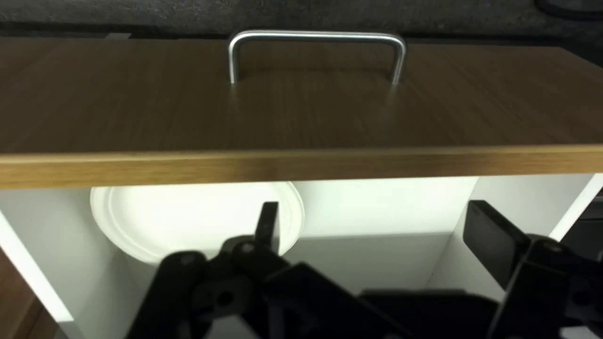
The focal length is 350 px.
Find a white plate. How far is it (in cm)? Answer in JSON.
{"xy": [189, 216], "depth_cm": 32.1}
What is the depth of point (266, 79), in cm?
21.5
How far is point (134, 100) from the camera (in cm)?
18.7
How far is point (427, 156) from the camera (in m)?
0.168
